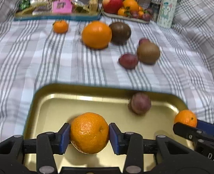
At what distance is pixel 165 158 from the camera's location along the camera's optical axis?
0.068 meters

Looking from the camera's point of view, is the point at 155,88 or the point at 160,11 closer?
the point at 155,88

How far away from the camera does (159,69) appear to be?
1.187 feet

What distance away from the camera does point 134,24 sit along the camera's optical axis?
504 millimetres

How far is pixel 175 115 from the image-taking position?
30.6 centimetres

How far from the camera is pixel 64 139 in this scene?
0.360ft

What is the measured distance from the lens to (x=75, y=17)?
43.3cm

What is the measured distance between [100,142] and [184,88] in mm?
290

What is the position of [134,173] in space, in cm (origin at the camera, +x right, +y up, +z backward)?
(1.3, -3.9, -5.7)

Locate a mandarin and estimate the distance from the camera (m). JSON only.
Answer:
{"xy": [89, 132], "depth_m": 0.128}

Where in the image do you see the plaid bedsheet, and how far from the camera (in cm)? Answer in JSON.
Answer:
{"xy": [10, 58], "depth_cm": 29.4}

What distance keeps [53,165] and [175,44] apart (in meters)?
0.529

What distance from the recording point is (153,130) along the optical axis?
0.891 feet

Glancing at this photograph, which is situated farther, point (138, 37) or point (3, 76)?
point (138, 37)

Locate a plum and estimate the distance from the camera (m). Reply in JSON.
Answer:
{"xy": [128, 60], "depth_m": 0.319}

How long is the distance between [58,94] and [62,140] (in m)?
0.178

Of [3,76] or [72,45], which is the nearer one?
[3,76]

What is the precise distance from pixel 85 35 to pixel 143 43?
14.3 centimetres

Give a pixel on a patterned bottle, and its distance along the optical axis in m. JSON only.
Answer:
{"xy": [167, 6], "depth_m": 0.488}

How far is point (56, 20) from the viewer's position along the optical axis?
423mm

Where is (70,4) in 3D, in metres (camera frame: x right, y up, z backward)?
(-0.117, 0.282, -0.435)
